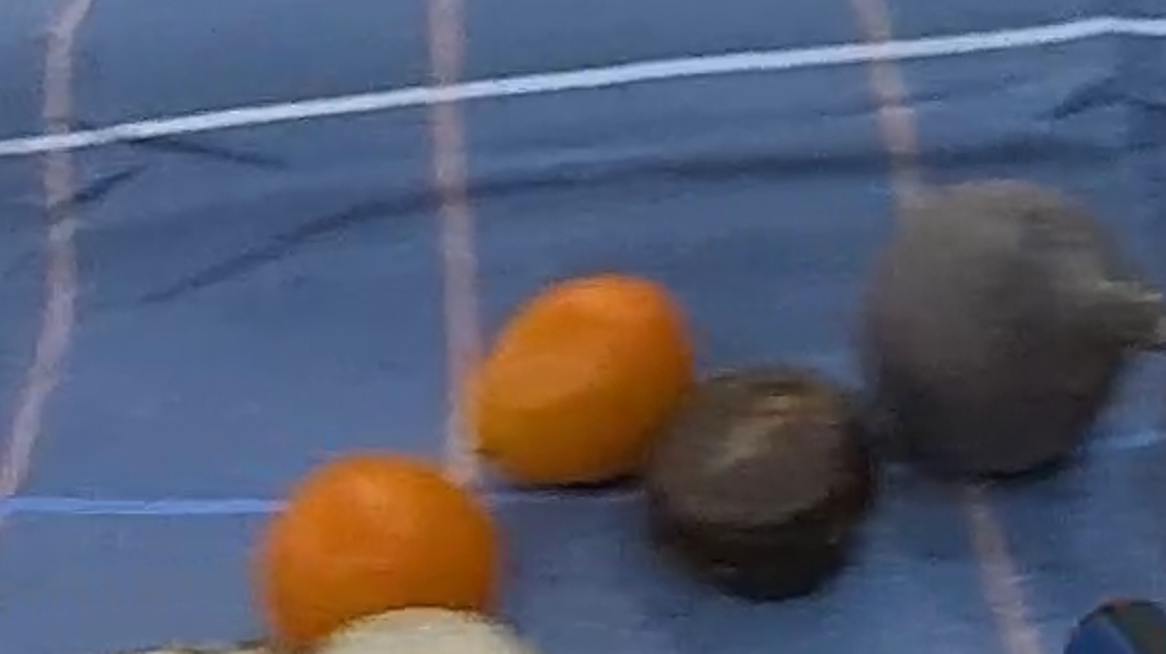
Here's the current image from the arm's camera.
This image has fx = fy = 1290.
To increase the gap between the dark brown round fruit seen at x=756, y=478 and the larger grey-purple fruit seen at x=992, y=330 by moving only the dark brown round fruit seen at x=756, y=478, do I sweep it right or left in the image? left
After trading the spots of the larger grey-purple fruit seen at x=992, y=330 and the dark brown round fruit seen at x=756, y=478, which way would the dark brown round fruit seen at x=756, y=478 have moved in the picture, right or left? right
